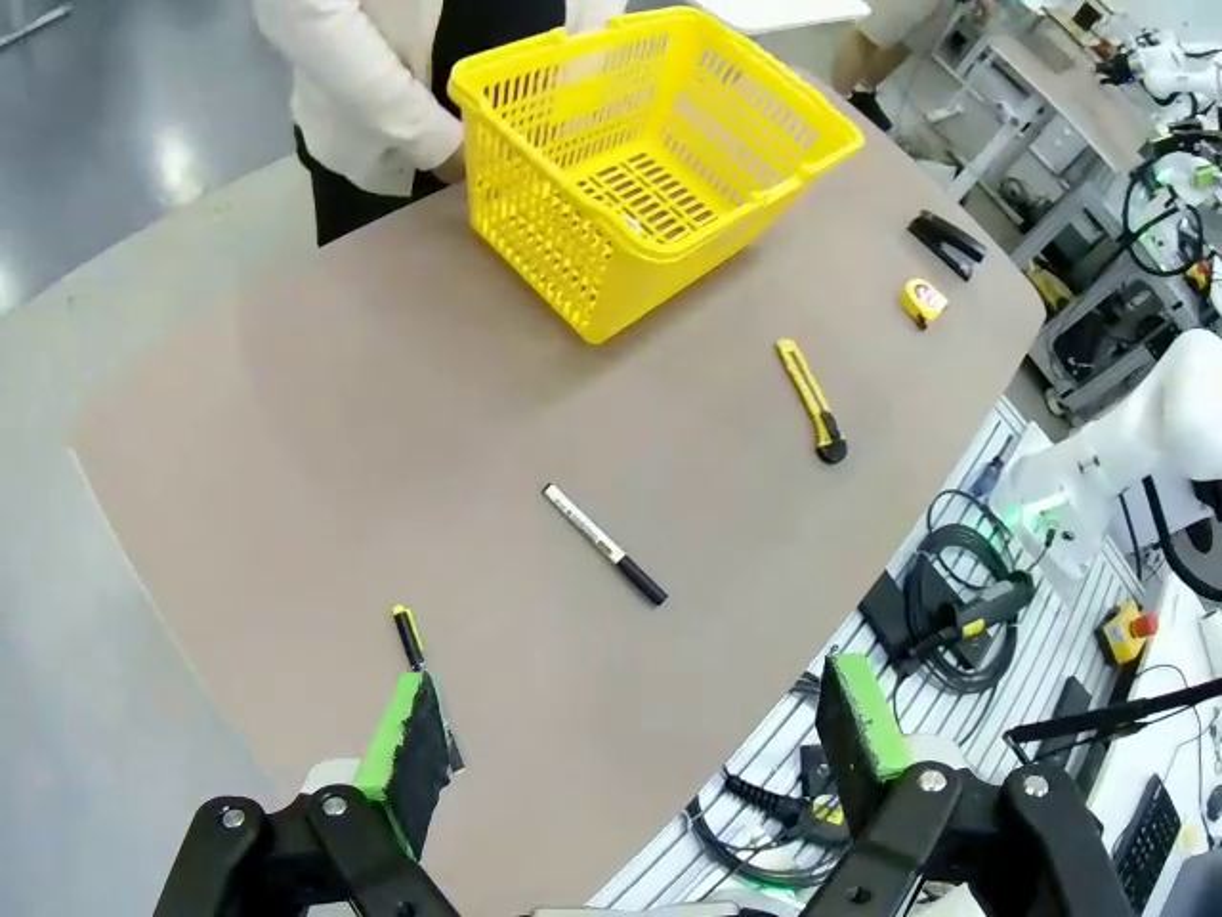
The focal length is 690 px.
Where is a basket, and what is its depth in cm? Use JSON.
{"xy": [642, 144], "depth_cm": 77.9}
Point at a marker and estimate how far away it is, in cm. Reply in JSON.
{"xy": [569, 511], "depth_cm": 57.5}
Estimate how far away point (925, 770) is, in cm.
9.2
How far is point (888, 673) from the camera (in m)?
0.767
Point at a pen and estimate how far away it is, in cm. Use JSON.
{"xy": [405, 621], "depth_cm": 49.7}
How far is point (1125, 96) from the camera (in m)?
1.986
